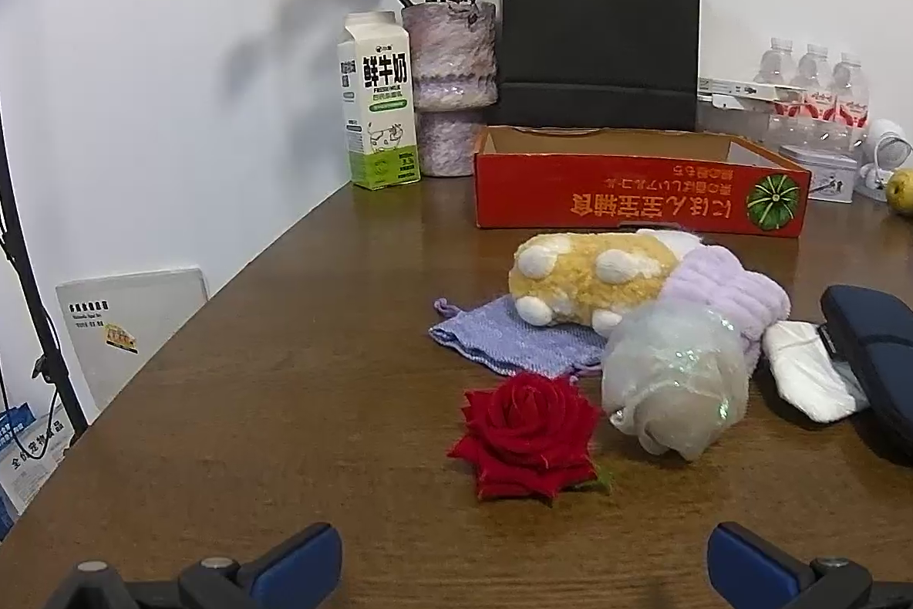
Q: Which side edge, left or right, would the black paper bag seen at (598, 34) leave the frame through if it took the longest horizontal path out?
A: left
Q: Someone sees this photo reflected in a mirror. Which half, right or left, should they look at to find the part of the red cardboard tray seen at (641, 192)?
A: left
